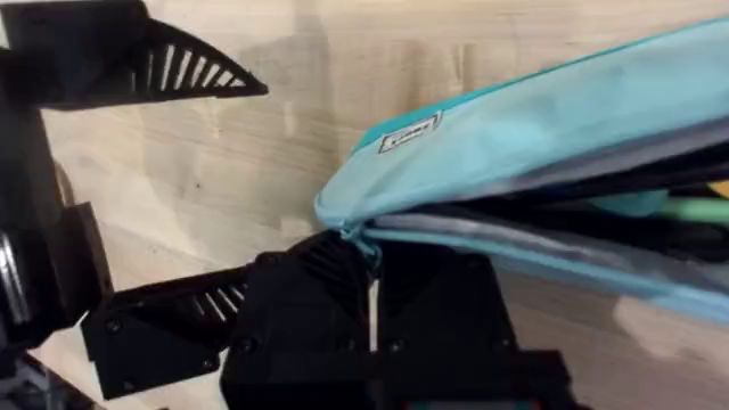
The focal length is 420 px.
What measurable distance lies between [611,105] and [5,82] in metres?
0.215

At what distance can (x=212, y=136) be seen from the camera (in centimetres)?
33.1

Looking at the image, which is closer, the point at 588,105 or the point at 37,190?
the point at 588,105

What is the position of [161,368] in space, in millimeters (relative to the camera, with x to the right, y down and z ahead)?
(-100, 81, 199)

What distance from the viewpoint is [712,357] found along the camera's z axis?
0.194 m

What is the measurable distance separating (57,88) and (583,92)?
20.2cm

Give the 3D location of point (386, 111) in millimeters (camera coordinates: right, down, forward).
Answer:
(10, -54, 256)

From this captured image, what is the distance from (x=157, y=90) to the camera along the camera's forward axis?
0.193m

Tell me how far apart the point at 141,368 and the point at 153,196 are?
21.8 centimetres

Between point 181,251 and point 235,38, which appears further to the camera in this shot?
point 181,251

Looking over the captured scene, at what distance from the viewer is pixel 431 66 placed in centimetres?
23.9

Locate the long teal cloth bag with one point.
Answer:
(535, 148)

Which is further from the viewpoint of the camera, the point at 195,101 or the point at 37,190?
the point at 195,101

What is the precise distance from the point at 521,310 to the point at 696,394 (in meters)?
0.085

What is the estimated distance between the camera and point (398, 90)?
9.86 inches

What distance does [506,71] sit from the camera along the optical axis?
220mm

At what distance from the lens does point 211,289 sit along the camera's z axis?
0.215 meters

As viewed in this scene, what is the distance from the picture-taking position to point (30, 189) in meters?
0.163
